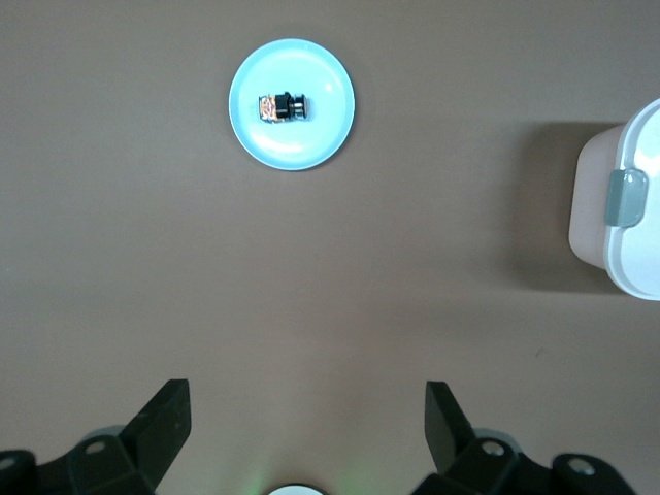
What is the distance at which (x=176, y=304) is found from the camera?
2.142ft

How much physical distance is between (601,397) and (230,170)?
0.702 meters

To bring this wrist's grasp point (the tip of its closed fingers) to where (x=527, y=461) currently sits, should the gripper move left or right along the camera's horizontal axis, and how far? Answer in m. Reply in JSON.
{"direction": "right", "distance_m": 0.062}

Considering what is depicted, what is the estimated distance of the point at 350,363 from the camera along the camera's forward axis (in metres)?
0.657

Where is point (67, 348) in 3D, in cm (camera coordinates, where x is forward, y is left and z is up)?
(67.1, 45.0, -16.3)

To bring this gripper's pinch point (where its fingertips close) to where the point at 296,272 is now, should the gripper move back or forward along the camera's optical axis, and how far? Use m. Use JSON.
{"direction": "forward", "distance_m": 0.474}

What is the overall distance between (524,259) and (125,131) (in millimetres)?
652

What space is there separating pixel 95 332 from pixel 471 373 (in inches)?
24.77

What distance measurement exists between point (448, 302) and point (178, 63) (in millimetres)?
555

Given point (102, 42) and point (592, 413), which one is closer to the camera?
point (102, 42)

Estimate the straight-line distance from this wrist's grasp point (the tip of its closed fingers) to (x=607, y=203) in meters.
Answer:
0.466

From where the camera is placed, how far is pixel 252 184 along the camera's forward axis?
0.621 meters

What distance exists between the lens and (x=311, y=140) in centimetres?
60.1

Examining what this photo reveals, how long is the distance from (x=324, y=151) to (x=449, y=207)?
0.687 ft

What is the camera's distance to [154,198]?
2.064 ft

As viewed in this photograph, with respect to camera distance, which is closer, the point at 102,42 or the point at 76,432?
the point at 102,42

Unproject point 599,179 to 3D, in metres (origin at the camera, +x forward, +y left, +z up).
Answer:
(0.514, -0.345, 0.093)

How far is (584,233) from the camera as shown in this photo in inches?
21.81

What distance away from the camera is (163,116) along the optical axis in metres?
0.610

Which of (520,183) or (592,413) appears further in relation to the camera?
(592,413)

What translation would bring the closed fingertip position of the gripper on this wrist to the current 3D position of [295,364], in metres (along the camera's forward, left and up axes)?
(0.496, 0.052, -0.124)

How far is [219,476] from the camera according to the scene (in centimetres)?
69.6

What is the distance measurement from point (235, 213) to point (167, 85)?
219 mm

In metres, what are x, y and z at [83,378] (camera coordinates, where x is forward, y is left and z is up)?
(0.678, 0.429, -0.218)

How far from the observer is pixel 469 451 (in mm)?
105
